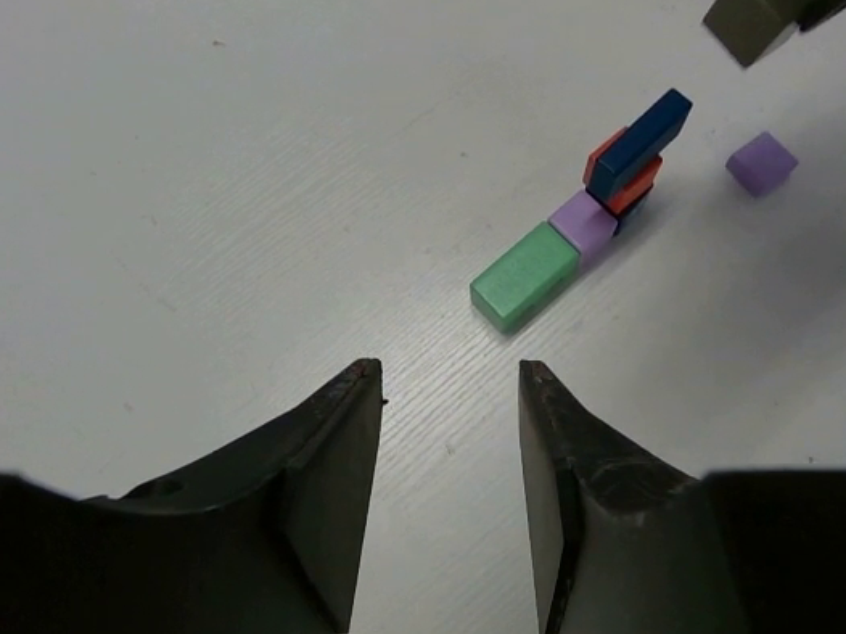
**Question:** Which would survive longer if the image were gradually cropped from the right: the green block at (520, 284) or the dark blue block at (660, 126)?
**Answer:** the green block

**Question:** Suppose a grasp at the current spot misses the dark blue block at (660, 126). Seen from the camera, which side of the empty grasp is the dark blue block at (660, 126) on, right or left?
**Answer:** right

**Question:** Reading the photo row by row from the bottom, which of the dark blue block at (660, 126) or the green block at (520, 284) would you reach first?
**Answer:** the green block

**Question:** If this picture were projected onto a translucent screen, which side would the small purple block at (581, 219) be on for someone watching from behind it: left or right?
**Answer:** left

